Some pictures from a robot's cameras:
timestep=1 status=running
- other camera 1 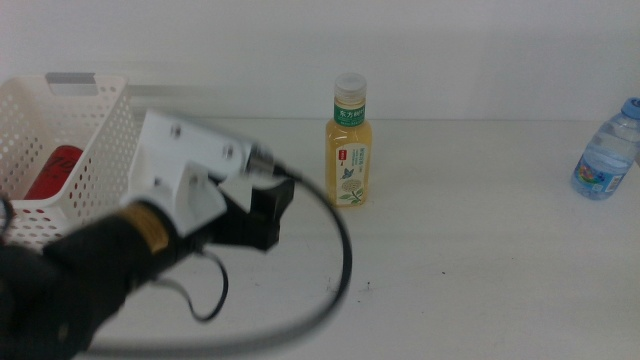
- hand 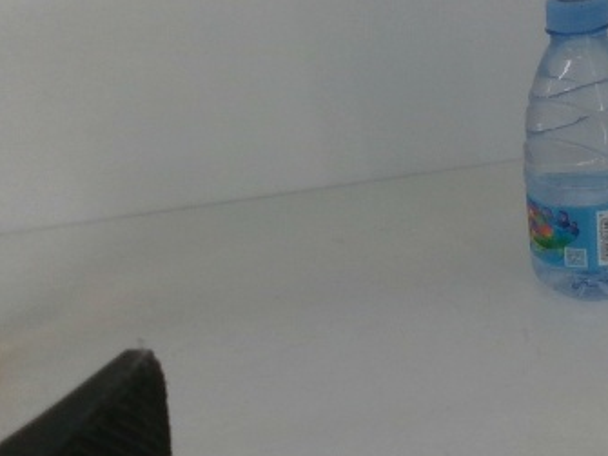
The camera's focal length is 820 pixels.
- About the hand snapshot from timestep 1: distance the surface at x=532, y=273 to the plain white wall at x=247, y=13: 10.8 inches
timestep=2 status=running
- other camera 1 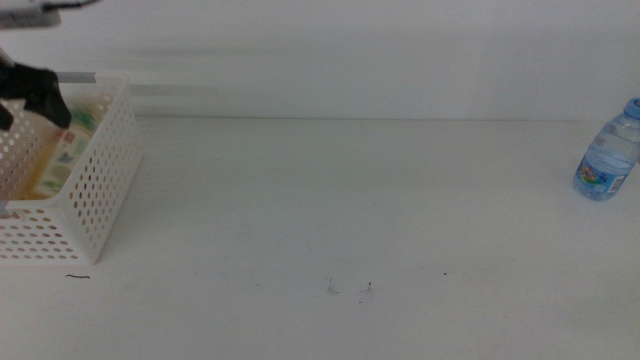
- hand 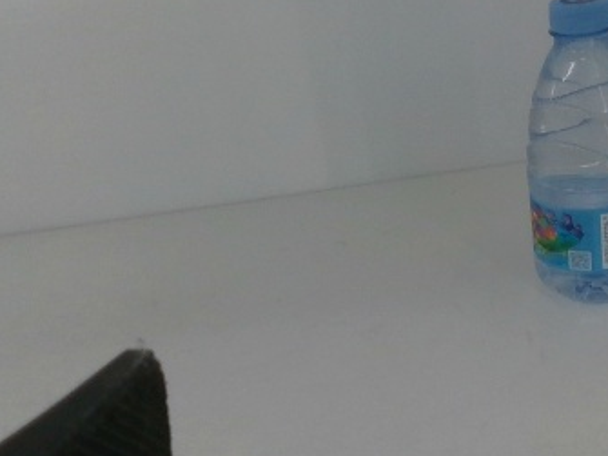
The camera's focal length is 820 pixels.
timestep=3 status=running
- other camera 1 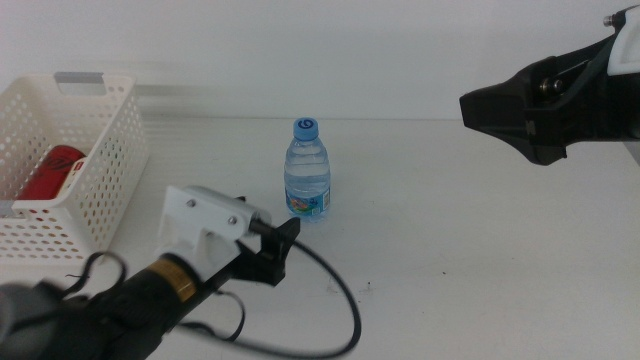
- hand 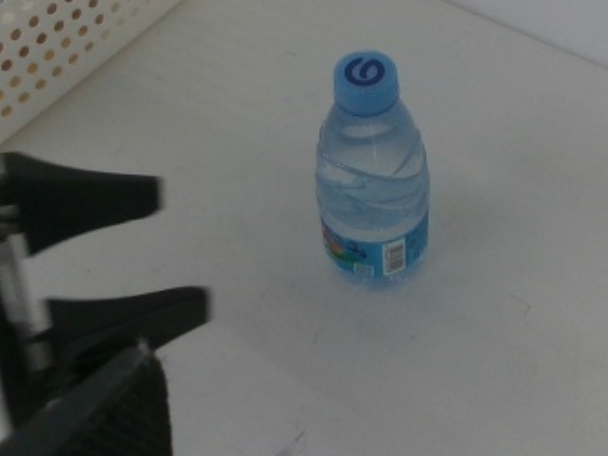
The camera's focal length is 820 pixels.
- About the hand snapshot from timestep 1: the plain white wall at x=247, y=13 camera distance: 23.2 inches
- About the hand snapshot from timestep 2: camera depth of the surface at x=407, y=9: 22.8 inches
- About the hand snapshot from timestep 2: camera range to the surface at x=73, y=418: 3.8 inches
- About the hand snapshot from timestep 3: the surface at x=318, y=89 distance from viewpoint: 24.0 inches
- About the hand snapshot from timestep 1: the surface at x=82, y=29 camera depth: 23.9 inches
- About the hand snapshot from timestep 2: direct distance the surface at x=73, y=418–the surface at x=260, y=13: 20.6 inches
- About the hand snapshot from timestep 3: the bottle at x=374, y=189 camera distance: 16.6 inches
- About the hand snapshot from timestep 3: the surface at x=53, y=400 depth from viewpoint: 12.9 inches
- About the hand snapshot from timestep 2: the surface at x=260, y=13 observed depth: 23.2 inches
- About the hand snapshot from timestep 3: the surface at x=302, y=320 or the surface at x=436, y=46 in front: the surface at x=302, y=320
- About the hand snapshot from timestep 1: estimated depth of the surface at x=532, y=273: 19.1 inches
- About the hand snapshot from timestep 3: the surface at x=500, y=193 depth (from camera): 21.6 inches
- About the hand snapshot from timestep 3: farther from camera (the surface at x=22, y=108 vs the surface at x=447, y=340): the surface at x=22, y=108
